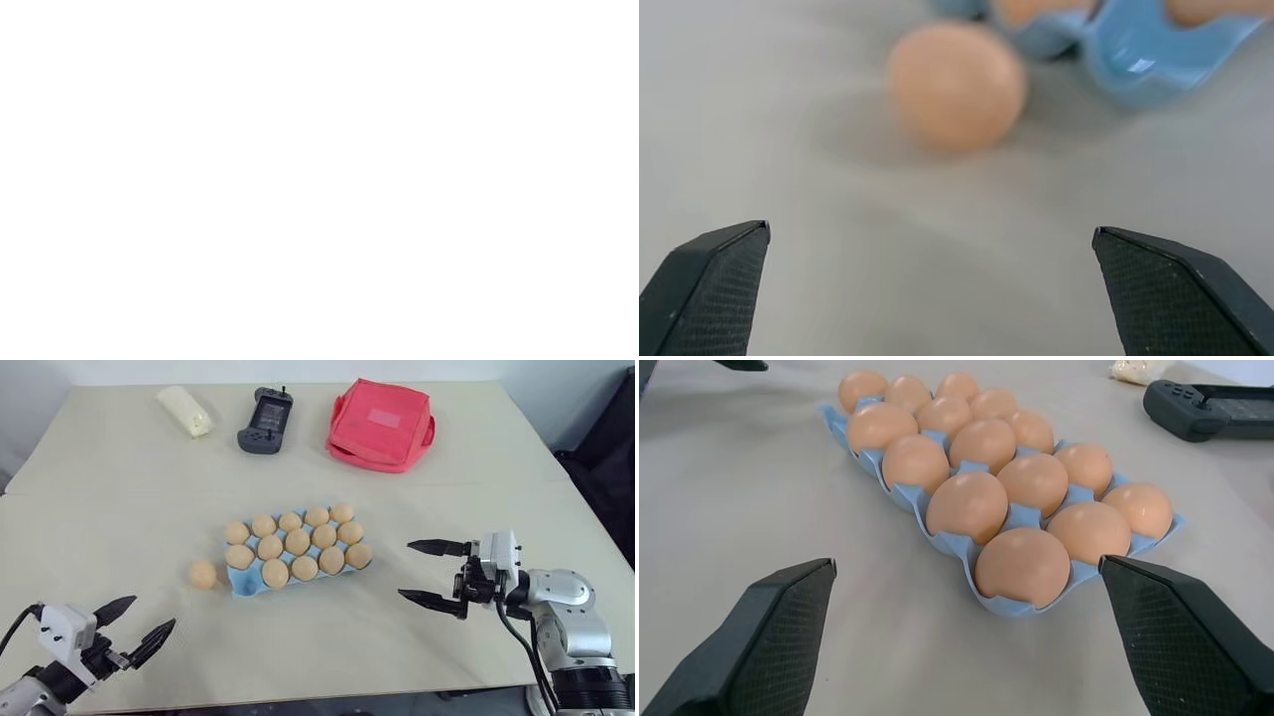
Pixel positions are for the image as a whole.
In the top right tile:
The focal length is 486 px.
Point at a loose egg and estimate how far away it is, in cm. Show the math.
Position in the image: (957, 82)
Edge pixels: (957, 22), (957, 152)
Size in the image = 152 - 22 = 130 px
Physical size ≈ 4.2 cm
Depth = focal length · physical size / size in the image = 486 · 4.2 / 130 = 15.7 cm
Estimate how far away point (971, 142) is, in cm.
15.3
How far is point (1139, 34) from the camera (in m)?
0.18
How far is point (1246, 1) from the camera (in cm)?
16.8
